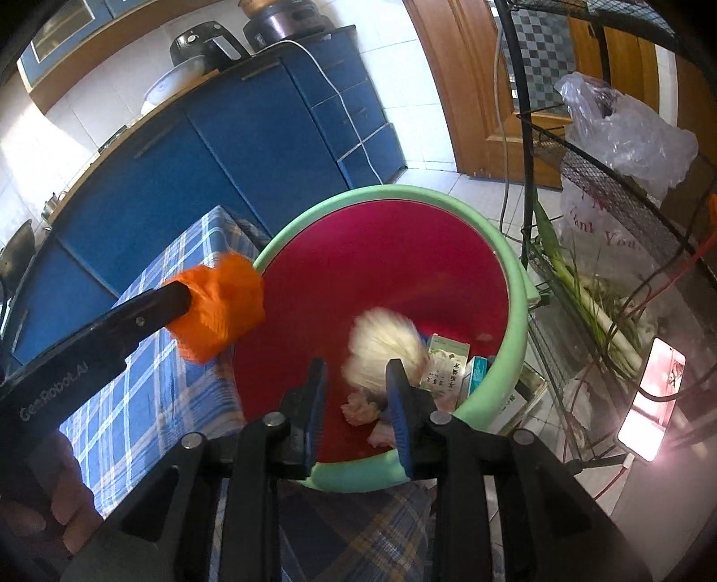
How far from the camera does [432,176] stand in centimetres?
115.3

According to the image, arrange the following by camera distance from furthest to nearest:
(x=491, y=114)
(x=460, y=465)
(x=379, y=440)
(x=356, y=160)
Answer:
(x=356, y=160) → (x=491, y=114) → (x=379, y=440) → (x=460, y=465)

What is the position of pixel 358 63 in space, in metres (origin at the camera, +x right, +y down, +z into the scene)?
(0.012, -0.958, 0.832)

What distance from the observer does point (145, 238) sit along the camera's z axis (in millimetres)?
555

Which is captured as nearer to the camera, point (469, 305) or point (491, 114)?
point (469, 305)

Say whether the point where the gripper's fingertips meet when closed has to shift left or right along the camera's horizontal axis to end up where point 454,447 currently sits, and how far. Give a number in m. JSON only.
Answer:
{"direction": "right", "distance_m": 0.026}

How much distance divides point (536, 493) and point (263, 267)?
0.887 feet

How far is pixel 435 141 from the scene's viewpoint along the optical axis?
3.441 ft

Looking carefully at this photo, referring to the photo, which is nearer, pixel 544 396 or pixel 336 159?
pixel 544 396

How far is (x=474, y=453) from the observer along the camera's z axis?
0.198 feet

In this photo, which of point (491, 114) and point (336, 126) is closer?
point (491, 114)

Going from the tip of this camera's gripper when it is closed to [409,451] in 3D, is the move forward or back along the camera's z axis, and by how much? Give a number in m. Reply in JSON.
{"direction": "back", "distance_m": 0.060}

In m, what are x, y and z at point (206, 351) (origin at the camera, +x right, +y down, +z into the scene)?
(-0.089, 0.033, 0.145)

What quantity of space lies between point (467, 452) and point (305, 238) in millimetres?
249

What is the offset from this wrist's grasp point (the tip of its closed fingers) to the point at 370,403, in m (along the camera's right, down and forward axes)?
(0.019, 0.103, 0.213)

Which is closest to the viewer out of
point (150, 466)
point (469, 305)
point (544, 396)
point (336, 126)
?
point (150, 466)

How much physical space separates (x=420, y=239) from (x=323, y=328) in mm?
157

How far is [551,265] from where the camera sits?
0.365m

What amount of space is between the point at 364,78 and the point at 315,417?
124.4 centimetres

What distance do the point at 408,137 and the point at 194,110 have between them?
0.930 metres

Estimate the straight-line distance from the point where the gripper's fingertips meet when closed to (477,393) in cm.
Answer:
5.7

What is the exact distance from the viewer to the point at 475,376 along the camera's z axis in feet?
0.973

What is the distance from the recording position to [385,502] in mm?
189

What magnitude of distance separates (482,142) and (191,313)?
1105mm

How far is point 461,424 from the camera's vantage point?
0.242 ft

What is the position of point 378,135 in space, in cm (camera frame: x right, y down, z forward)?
(10.4, -70.7, 105.8)

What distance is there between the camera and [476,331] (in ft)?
1.013
